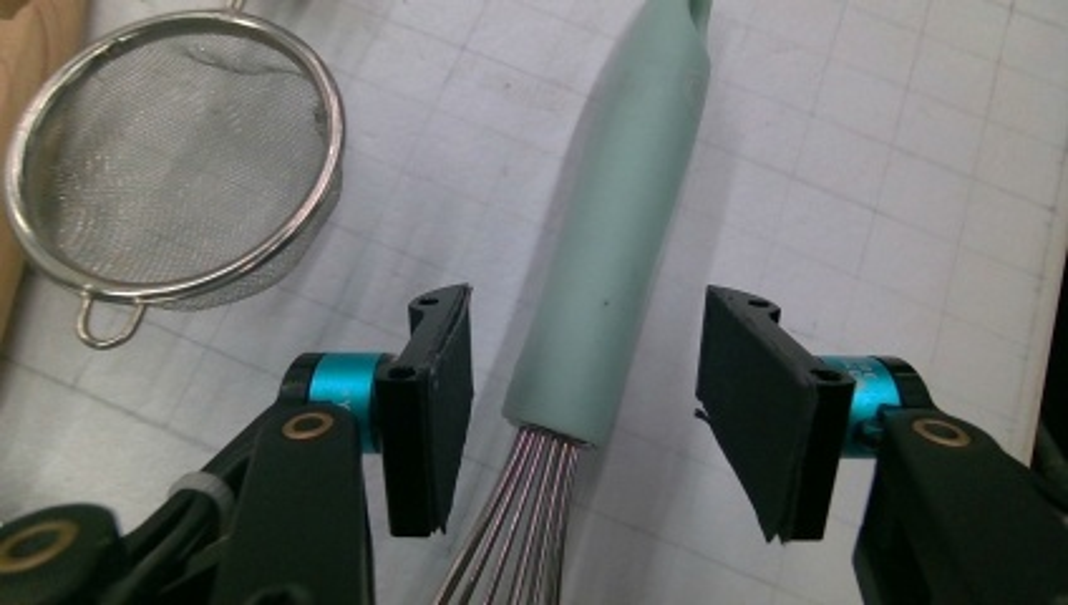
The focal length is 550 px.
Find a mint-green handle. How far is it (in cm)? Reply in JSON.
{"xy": [565, 389], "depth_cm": 11.0}
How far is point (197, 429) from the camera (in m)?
0.126
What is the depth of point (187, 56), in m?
0.130
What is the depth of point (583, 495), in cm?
12.7
